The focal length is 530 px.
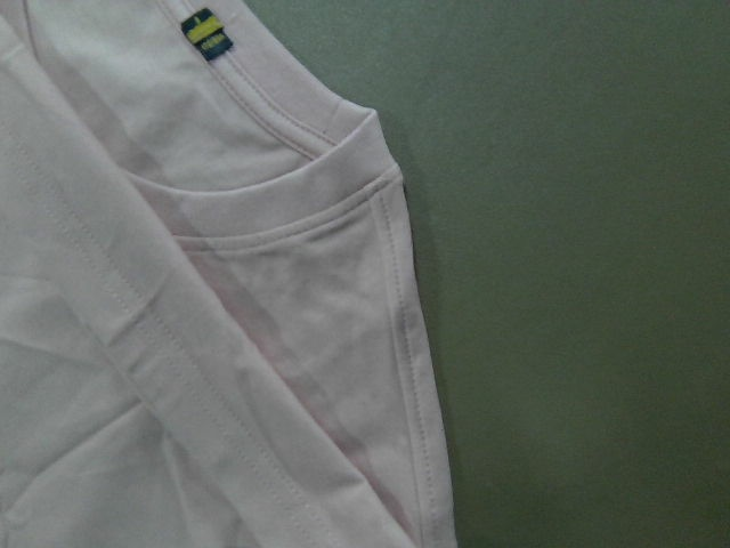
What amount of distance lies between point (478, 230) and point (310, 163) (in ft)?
0.20

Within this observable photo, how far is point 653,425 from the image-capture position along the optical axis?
172 mm

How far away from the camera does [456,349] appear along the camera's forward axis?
0.579 feet

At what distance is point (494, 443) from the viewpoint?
175 mm

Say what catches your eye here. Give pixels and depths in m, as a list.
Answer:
- striped label (205, 31): 0.183 m

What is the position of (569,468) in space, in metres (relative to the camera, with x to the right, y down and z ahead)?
(0.067, 0.065, 0.174)

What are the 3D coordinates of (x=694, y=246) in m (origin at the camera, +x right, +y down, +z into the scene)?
(0.107, -0.009, 0.171)

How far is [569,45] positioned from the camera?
0.573 feet

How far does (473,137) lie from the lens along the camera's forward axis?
17.7 cm

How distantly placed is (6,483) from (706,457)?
0.781 ft

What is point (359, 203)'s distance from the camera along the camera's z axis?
0.18m

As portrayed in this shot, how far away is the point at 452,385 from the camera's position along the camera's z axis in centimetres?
17.6

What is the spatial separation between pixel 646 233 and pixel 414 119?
0.09 m

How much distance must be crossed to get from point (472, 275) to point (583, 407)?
56 millimetres

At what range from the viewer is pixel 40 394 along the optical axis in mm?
185
